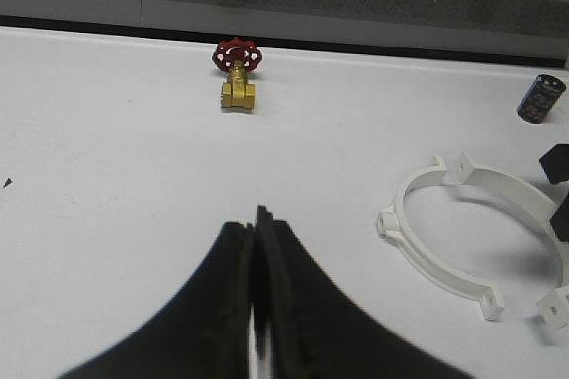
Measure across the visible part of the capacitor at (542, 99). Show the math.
Physical size ≈ 2.8 cm
Endpoints: (529, 90), (551, 106)
Size in the image = √((551 − 529)² + (106 − 90)²) = 27 px
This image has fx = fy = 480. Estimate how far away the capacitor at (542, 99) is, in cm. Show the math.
Depth = focal length × physical size ÷ size in the image = 480 × 2.8 ÷ 27 = 49.8 cm
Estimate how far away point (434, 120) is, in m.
0.519
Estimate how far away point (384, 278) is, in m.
0.368
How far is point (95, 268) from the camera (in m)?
0.345
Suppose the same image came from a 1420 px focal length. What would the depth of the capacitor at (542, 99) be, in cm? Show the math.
Depth = focal length × physical size ÷ size in the image = 1420 × 2.8 ÷ 27 = 147.3 cm
